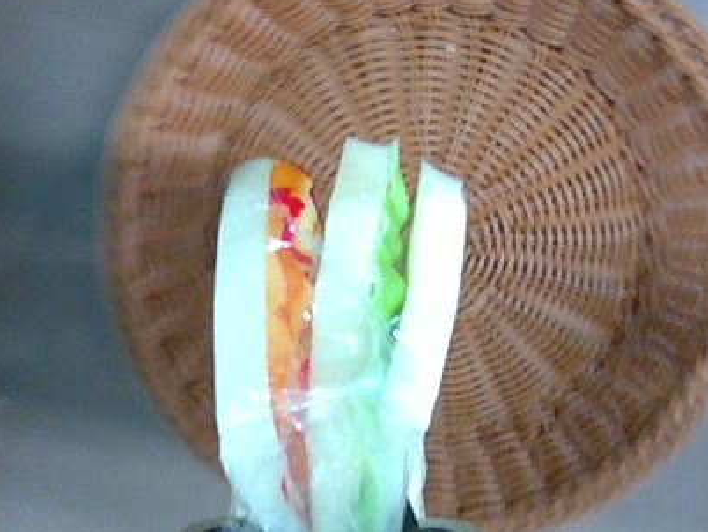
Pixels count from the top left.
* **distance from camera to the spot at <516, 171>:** 32.6 cm
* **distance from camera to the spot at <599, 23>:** 28.9 cm
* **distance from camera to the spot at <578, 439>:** 33.4 cm
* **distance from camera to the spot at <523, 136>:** 32.5 cm
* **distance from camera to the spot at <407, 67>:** 32.4 cm
